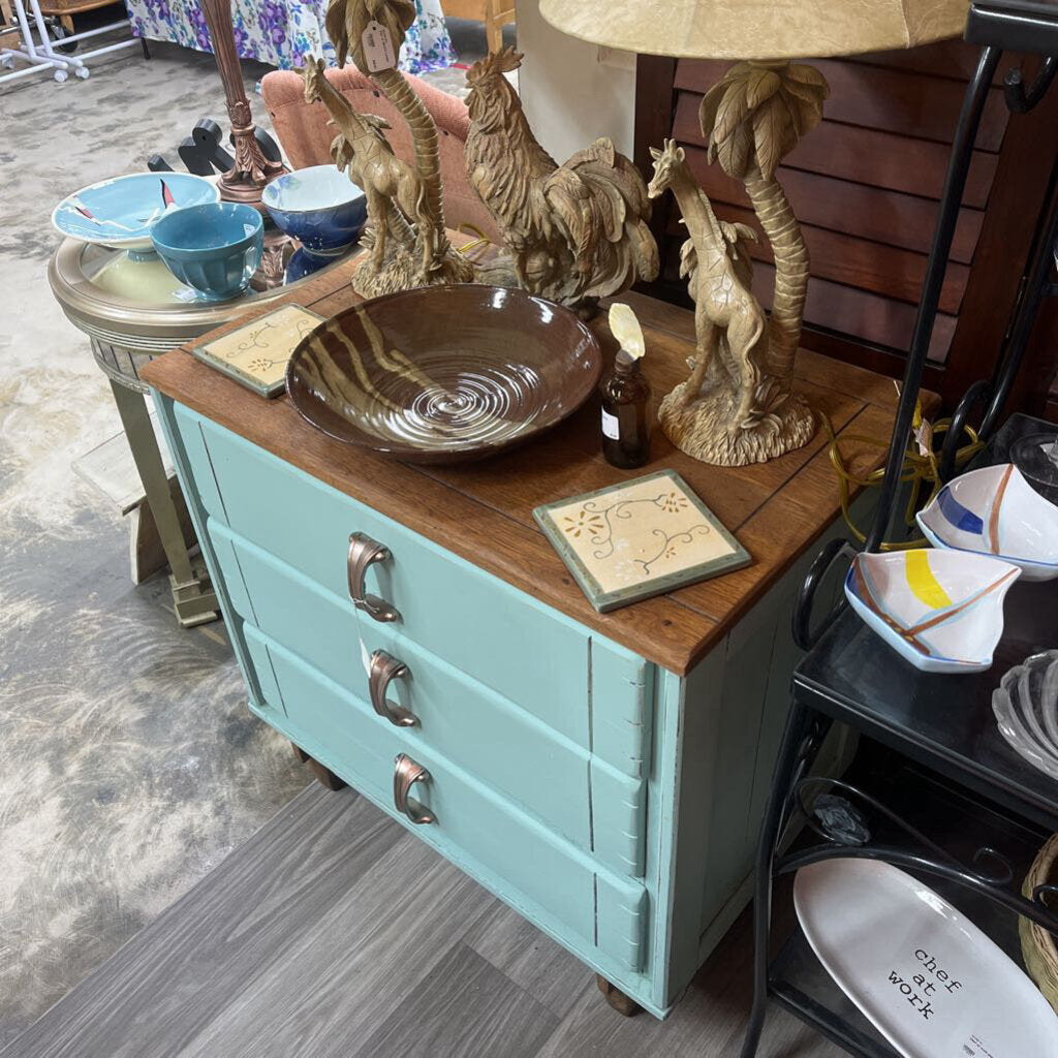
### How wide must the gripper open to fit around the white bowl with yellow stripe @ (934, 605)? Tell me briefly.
The white bowl with yellow stripe @ (934, 605): about 0.15 m.

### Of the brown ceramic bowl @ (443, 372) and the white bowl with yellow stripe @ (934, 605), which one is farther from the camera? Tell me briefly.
It would be the brown ceramic bowl.

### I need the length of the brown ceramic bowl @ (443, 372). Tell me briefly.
Around 0.36 m long.

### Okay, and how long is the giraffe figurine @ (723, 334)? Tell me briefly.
Roughly 0.35 m at its longest.

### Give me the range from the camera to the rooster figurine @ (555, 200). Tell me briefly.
1.77 m or so.

